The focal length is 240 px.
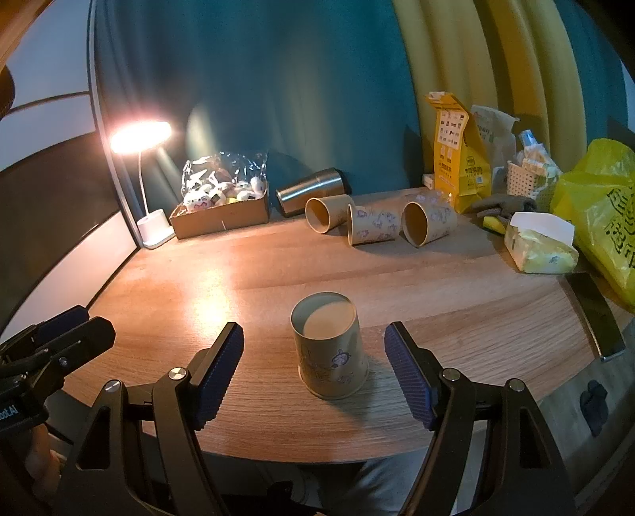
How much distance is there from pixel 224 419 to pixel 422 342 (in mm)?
225

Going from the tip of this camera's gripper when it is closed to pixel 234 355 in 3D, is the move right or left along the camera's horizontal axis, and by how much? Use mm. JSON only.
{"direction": "left", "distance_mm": 36}

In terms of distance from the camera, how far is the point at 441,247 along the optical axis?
379 mm

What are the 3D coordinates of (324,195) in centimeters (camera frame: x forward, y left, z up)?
(56.0, -2.4, 15.3)

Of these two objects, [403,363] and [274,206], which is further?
[274,206]

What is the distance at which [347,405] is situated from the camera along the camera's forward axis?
0.200 m

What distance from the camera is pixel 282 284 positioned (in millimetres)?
371

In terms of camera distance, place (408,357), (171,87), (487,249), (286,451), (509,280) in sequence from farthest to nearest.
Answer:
(171,87), (487,249), (509,280), (286,451), (408,357)

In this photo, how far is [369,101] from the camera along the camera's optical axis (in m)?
0.518

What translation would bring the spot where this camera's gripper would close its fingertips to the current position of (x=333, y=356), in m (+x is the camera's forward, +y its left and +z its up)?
(0.051, -0.014, -0.038)

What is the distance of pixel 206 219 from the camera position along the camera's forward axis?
0.552 meters

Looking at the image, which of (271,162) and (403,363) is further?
(271,162)

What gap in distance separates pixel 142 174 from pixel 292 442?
0.723 metres

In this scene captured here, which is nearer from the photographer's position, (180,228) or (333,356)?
(333,356)

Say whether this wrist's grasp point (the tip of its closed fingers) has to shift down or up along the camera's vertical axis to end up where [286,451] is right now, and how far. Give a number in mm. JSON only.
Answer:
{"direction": "down", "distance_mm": 131}

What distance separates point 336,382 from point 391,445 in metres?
0.078

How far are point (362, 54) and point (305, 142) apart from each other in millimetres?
289

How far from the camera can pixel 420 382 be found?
7.2 centimetres

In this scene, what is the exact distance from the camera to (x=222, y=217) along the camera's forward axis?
0.555 m

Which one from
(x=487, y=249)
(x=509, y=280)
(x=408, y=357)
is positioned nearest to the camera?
(x=408, y=357)

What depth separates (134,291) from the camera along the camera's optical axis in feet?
1.345

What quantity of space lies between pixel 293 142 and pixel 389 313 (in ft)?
1.668

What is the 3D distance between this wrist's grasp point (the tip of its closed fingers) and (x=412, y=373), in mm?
61

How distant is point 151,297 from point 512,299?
59.3 centimetres

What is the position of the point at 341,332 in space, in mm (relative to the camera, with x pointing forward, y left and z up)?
(177, -21, -53)

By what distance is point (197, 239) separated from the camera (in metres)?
0.563

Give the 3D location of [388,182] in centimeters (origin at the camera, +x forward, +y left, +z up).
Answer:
(63.8, -20.7, 21.8)
